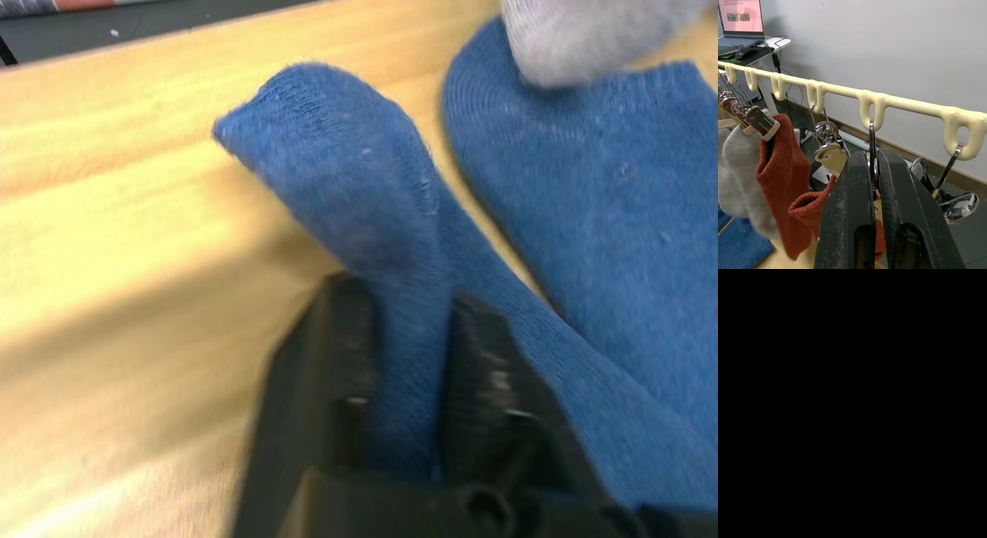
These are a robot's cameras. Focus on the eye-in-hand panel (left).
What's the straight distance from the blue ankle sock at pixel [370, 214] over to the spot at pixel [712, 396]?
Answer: 93 millimetres.
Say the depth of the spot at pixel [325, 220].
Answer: 74 millimetres.
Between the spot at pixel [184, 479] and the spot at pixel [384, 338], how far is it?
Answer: 57 millimetres.
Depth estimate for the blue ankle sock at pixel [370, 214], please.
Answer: 73 millimetres.
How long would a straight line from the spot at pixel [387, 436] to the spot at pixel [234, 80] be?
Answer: 114 millimetres.
